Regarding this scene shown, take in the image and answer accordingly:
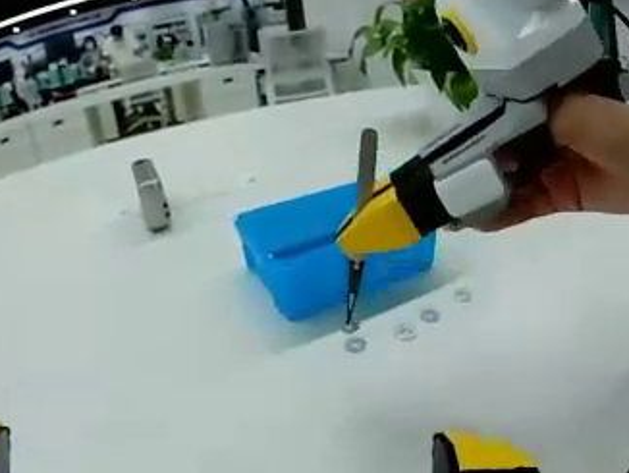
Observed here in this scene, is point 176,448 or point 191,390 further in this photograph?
point 191,390

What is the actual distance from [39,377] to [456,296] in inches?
14.31

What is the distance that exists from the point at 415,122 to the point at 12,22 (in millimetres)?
5836

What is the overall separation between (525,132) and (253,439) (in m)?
0.23

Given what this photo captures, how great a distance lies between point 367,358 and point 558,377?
15.1cm

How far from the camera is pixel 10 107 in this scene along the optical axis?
4.06 m

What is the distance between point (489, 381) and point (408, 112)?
0.81 metres

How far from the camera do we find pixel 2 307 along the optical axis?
1.150 feet

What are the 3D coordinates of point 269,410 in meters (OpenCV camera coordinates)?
(-0.026, 0.114, 0.251)

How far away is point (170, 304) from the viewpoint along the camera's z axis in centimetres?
35.6

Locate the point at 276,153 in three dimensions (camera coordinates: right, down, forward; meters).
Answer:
(-0.067, -0.152, 0.738)

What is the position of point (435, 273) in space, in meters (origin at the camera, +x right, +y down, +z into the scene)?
(0.116, 0.034, 0.378)

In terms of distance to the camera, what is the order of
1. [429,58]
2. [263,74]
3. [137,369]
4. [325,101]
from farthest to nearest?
1. [263,74]
2. [325,101]
3. [429,58]
4. [137,369]

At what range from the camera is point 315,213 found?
0.43 m

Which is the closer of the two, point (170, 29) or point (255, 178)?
point (255, 178)

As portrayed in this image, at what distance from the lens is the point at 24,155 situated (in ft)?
6.96

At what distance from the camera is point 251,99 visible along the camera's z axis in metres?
2.73

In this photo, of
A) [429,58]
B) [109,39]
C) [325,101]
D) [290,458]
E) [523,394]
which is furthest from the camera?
[109,39]

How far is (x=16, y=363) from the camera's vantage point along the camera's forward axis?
0.28 meters

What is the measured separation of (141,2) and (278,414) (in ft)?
18.78

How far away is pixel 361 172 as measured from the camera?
0.23 meters

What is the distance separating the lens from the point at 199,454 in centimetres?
21.8

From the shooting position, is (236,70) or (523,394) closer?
(523,394)
